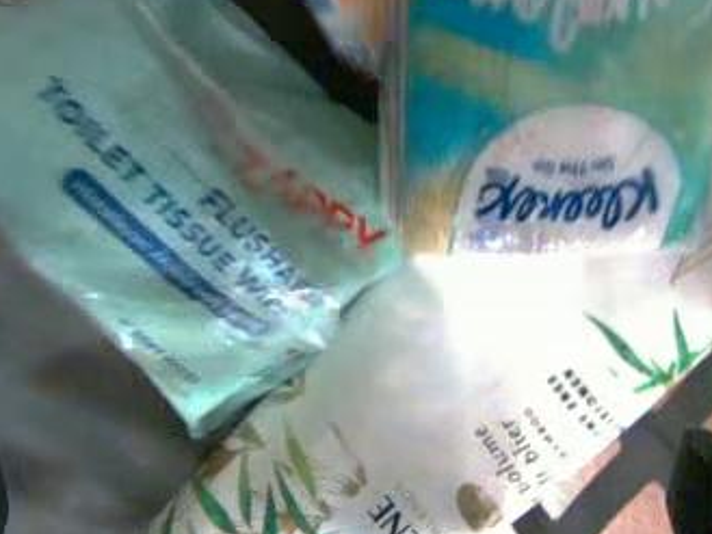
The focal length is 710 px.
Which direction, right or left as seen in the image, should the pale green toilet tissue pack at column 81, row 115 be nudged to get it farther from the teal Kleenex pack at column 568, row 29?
Left.
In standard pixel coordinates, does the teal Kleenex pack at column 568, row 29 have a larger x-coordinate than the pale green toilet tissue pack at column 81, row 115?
Yes.
